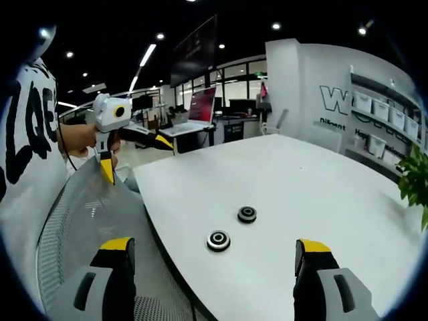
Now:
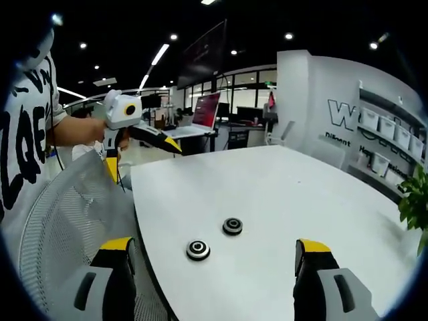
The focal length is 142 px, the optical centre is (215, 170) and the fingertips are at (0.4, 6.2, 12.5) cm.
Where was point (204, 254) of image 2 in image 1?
[225, 244]
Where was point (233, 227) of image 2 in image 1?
[247, 215]
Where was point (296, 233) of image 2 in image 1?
[306, 218]
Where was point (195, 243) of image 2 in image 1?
[215, 234]
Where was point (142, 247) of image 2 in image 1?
[158, 245]
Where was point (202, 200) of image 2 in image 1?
[212, 193]
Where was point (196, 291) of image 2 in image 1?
[223, 281]
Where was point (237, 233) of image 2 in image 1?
[252, 220]
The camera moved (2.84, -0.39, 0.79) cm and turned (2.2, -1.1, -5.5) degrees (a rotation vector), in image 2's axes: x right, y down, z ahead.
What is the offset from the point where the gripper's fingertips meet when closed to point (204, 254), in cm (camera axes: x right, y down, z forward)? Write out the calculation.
Same point in image 1: (225, 244)
Lens distortion: too large to triangulate
Estimated depth ≈ 21.9 cm
Right of the camera ≈ -1.9 cm
Down from the camera ≈ 14.7 cm
Offset = (right, down, depth) - fingertips = (-1.9, 14.7, 21.9) - (0.4, 6.2, 12.5) = (-2.3, 8.5, 9.4) cm
Between the fingers? no
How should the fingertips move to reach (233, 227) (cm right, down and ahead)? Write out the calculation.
Same point in image 1: (247, 215)
Lens distortion: small
Corrected for the turn = (247, 215) rotated by (-2.2, 1.1, 5.5) degrees = (246, 224)
Disparity in x = 246 - 233 = 13 px
Pixels from centre = 246 - 215 = 31 px
Depth = (focal length × move right - pixels from centre × move ahead) / disparity = (142 × 2.84 - 31 × 0.79) / 13 = (403.28 - 24.49) / 13 = 378.79 / 13 = 29.1 cm
Right of the camera ≈ 3.9 cm
Down from the camera ≈ 12.5 cm
Offset = (right, down, depth) - fingertips = (3.9, 12.5, 29.1) - (0.4, 6.2, 12.5) = (3.5, 6.3, 16.6) cm
Between the fingers? no
